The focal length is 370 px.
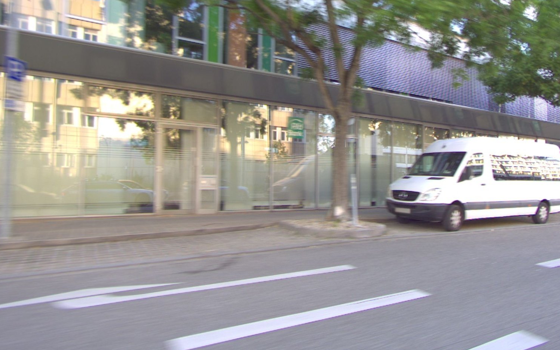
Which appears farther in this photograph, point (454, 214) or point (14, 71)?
point (454, 214)

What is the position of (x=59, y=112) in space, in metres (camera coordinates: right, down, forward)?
(-5.85, -1.61, 10.19)

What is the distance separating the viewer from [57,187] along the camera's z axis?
9.90m

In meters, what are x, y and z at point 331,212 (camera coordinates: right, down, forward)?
(1.27, 0.87, 8.88)

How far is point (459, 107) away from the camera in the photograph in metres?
14.6

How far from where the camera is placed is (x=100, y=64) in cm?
959

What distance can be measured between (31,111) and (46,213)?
2.55 metres

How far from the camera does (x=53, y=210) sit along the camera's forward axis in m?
10.0

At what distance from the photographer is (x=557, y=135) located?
67.2 ft

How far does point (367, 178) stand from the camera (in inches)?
719

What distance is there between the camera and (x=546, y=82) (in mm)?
11841

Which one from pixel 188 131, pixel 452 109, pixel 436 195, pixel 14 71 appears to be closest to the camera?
pixel 14 71

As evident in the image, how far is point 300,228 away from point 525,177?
7.54 m

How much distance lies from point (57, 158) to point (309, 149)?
306 inches

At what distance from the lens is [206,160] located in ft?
38.5

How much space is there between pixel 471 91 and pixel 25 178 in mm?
17827

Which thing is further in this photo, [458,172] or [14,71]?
[458,172]

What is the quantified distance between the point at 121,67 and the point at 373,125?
32.0 feet

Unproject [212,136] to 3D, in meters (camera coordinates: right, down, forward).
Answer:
(-2.16, -1.20, 11.97)

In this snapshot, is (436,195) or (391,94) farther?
(391,94)

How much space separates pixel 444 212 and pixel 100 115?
9.62 metres

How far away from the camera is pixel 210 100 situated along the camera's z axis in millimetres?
11962

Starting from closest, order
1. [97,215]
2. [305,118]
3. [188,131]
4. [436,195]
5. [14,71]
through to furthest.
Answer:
1. [14,71]
2. [436,195]
3. [97,215]
4. [188,131]
5. [305,118]
